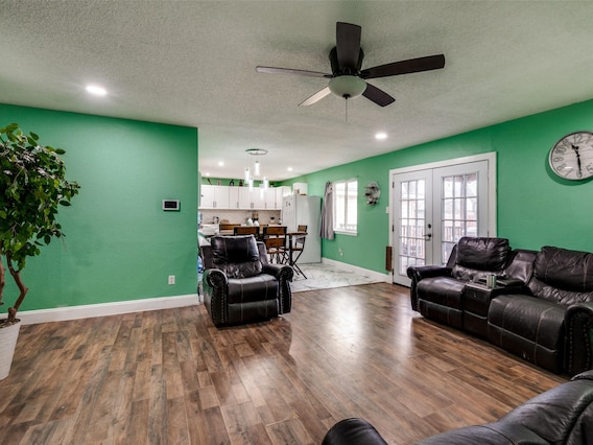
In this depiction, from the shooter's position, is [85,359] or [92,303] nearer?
[85,359]

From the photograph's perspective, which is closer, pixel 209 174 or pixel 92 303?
pixel 92 303

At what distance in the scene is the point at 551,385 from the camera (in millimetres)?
2143

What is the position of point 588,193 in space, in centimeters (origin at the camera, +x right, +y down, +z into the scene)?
(305, -30, 298)

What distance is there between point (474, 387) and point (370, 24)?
266 cm

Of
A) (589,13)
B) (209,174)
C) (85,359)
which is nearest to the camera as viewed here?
(589,13)

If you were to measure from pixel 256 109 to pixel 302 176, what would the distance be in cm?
552

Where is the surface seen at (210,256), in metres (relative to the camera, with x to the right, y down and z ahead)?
(-1.13, 0.45, 3.87)

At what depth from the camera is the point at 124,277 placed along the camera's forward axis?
151 inches

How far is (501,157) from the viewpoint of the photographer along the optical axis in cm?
376

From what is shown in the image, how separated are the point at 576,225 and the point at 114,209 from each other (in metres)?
5.38

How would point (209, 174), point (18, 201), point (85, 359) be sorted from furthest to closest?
point (209, 174)
point (85, 359)
point (18, 201)

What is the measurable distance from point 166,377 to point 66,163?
2.87 m

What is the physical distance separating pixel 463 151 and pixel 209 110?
3.57m

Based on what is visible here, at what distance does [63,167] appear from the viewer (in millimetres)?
2476

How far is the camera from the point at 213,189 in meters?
8.52

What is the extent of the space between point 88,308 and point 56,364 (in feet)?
4.14

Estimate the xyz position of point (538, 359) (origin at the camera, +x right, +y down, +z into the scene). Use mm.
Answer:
(2014, 1142, 2389)

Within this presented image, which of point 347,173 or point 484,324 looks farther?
point 347,173

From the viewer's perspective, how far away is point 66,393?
6.93 ft

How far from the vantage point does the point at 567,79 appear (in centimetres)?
256

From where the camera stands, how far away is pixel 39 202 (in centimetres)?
219

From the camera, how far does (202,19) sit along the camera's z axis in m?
1.87
